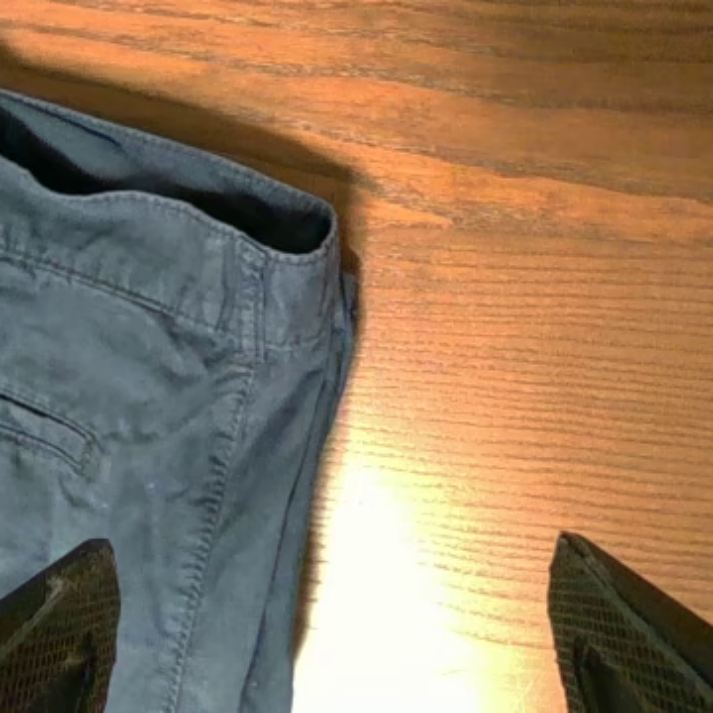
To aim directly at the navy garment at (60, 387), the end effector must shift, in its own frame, down.
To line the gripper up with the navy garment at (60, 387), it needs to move 11 centimeters left.
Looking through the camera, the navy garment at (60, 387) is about 25 centimeters away.
